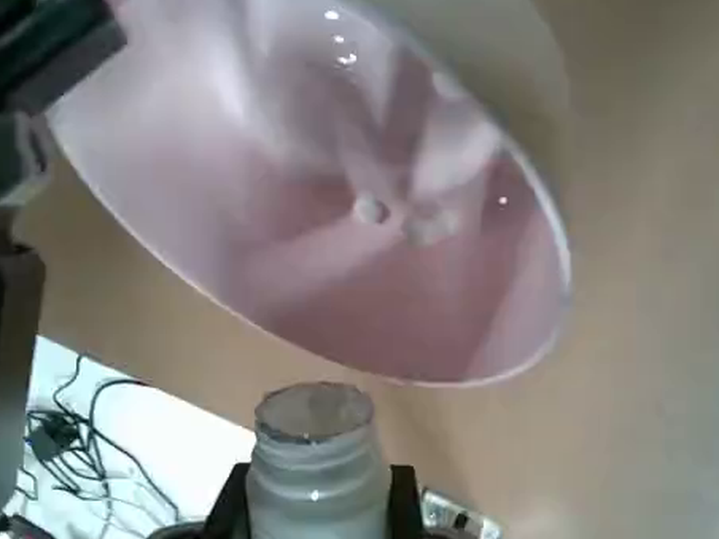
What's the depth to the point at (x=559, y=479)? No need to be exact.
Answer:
about 50 cm
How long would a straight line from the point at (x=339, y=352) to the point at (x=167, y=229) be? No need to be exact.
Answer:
about 9 cm
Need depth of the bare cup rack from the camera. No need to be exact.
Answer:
not visible
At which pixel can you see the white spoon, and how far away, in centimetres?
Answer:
not in this picture
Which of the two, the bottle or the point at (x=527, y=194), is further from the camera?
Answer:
the point at (x=527, y=194)
